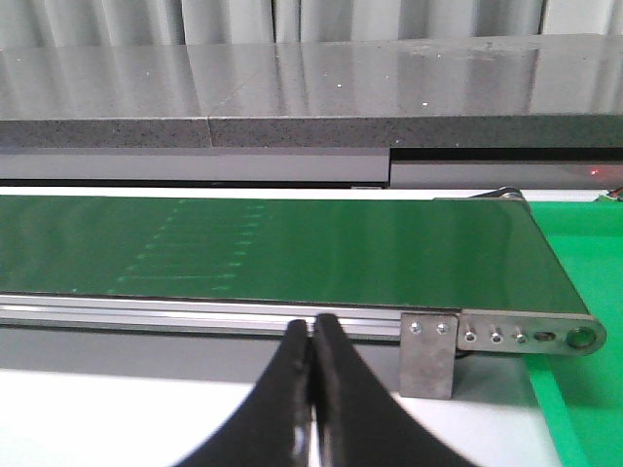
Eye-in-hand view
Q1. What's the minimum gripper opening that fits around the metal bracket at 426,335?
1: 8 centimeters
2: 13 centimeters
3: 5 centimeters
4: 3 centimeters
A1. 4

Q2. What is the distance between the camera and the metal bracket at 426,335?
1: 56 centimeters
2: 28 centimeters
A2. 2

